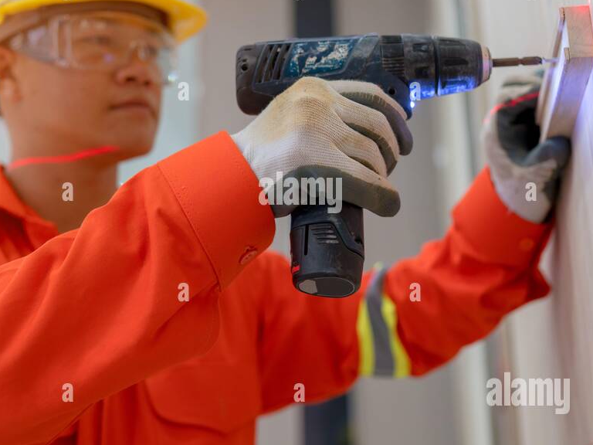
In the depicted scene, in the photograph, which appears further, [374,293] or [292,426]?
[292,426]

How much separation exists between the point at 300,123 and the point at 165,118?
1633mm

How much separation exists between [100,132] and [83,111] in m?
0.05

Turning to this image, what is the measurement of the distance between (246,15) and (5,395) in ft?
8.07

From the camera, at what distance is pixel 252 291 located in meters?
1.46

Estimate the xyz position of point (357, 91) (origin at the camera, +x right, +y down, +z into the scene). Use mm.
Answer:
(70, -150, 861)

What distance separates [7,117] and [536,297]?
102 centimetres

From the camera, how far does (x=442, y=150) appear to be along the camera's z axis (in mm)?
2820

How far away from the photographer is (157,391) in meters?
1.17

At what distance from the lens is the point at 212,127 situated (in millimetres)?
2626

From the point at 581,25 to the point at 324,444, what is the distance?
2192 millimetres

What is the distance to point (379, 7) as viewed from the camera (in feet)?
9.94

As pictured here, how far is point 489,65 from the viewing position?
957mm

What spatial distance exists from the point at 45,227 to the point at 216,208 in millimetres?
593

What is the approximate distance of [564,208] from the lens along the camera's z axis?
1075 mm

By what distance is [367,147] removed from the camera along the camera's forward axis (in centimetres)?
83

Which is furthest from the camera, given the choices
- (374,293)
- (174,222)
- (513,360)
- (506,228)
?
(513,360)

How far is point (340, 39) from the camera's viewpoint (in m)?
0.93

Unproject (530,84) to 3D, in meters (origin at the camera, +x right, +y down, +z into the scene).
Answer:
(0.35, -0.20, 1.11)

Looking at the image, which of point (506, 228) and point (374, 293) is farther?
point (374, 293)

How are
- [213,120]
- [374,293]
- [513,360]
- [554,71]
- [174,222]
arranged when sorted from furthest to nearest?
[213,120] → [513,360] → [374,293] → [554,71] → [174,222]

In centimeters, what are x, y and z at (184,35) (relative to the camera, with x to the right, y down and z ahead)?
(-25, -43, 172)
